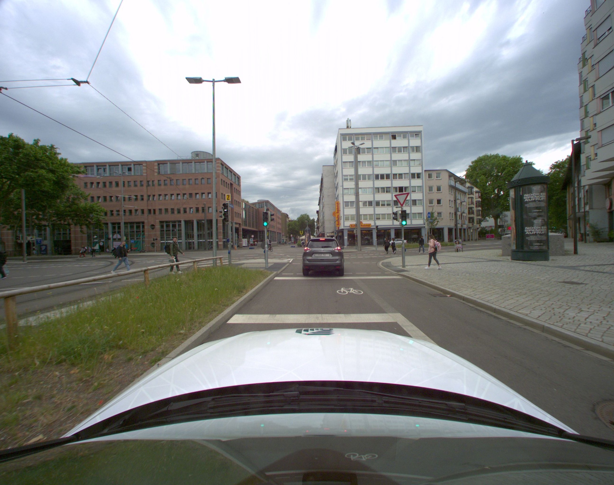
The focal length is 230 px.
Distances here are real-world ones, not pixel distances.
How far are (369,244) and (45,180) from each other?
2054 inches

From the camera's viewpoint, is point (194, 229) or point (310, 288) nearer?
point (310, 288)

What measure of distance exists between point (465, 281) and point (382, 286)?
2801mm

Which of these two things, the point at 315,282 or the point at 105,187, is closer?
the point at 315,282

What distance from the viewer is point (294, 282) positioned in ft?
28.3

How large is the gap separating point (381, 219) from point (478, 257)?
113 feet

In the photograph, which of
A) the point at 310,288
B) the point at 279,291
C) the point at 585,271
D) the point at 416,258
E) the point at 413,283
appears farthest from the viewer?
the point at 416,258

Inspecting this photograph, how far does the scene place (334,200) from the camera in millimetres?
63187

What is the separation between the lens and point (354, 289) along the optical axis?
7135mm

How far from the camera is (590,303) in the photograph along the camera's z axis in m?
4.84

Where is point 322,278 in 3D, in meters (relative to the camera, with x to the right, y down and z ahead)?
(0.47, 1.49, 9.40)

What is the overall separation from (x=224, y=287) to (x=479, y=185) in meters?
92.1

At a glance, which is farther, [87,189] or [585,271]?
[87,189]

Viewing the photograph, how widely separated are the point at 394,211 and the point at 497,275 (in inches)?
1658

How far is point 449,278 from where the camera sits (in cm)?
817

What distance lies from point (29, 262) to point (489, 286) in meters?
41.4

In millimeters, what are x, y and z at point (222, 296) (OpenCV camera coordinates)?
(-2184, 1337, 5640)

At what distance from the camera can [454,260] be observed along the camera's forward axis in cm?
1418

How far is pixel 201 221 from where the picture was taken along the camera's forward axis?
52511mm

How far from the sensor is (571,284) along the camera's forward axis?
699 centimetres

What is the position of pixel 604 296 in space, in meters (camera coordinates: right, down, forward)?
(6.95, 1.30, 5.44)

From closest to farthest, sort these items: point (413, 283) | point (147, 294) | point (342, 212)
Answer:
point (147, 294), point (413, 283), point (342, 212)

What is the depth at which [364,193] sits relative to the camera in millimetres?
48884
